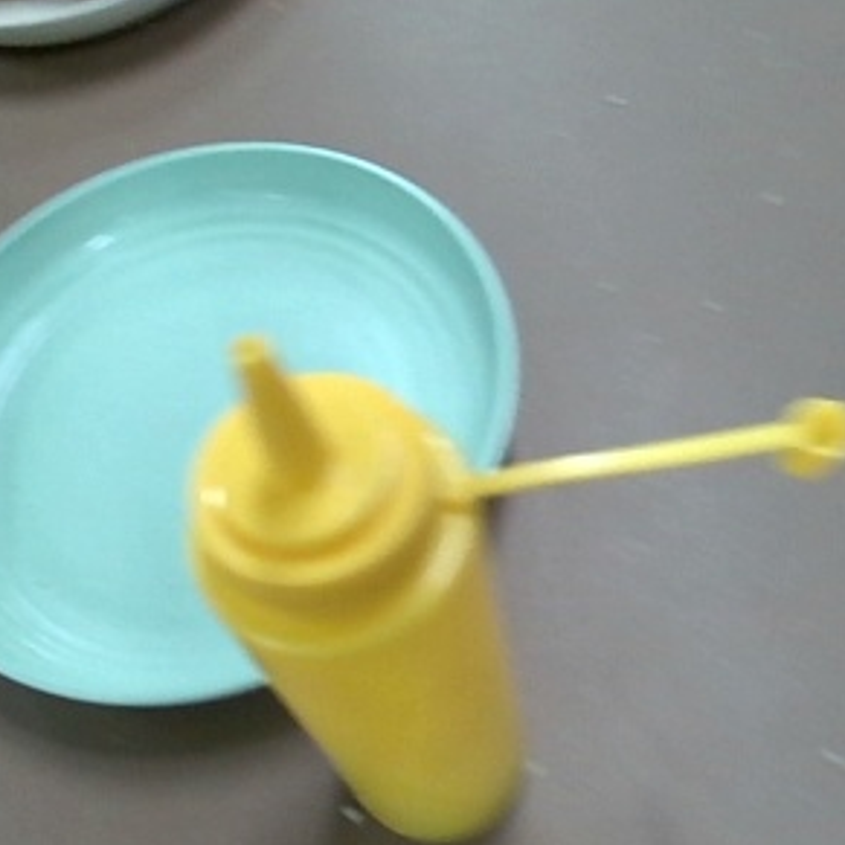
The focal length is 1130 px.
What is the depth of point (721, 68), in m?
0.39
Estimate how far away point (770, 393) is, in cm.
32.7
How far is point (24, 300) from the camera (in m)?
0.39
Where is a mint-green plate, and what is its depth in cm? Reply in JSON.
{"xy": [62, 384], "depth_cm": 37.5}
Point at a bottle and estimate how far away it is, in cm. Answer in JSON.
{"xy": [341, 558], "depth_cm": 16.3}
